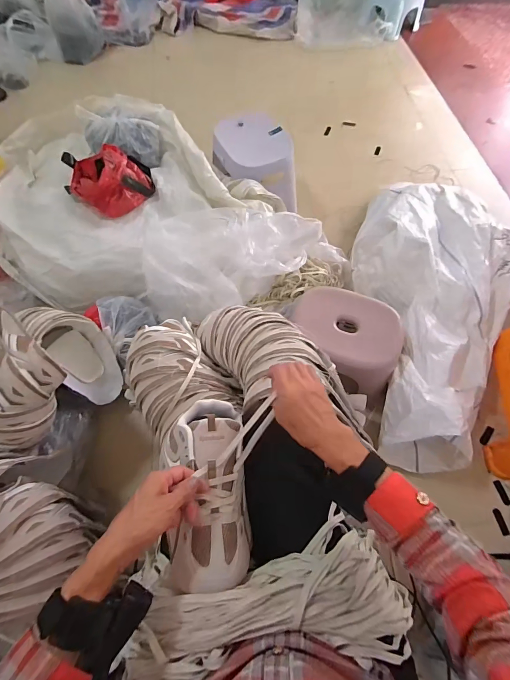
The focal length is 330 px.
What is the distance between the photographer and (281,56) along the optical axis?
1.719 meters

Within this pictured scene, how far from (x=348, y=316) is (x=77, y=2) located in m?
2.088

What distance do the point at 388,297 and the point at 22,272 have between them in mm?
1133

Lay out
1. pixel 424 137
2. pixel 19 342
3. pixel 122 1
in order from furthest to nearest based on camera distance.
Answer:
pixel 122 1 → pixel 424 137 → pixel 19 342

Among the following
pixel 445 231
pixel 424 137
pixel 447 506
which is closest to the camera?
pixel 447 506

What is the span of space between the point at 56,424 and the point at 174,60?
1966 mm

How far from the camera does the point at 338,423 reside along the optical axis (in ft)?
1.319

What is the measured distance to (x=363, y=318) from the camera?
0.806m

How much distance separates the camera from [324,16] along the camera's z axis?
5.876ft

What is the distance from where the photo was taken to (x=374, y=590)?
1.298 ft

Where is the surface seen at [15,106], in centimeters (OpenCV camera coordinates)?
(-123.1, -120.3, 168.3)

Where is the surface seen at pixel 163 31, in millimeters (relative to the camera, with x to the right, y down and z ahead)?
(-510, -1726, 1829)

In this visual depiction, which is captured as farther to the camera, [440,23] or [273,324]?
[440,23]

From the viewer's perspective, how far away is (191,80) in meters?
1.769

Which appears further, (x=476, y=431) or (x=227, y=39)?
(x=227, y=39)

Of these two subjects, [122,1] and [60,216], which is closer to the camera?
[60,216]

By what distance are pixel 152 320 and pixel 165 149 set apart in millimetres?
665

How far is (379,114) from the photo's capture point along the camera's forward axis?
4.957ft

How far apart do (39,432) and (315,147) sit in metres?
1.437

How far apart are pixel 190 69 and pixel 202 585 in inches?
88.71

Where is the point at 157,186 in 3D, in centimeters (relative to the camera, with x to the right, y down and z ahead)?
(-31.2, -49.1, 105.1)

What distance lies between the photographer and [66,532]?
24.21 inches

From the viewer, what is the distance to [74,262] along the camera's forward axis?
939mm
